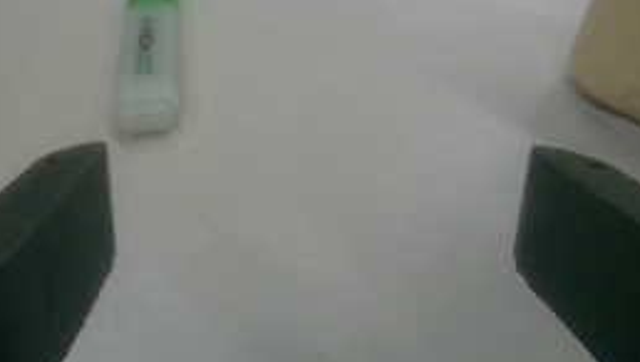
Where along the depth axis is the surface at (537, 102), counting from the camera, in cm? 23.5 centimeters
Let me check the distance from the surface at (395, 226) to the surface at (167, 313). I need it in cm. 7.9 centimeters
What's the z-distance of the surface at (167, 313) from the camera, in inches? 6.3 inches
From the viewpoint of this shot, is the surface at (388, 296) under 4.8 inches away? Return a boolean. false
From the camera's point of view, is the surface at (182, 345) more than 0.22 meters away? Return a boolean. false
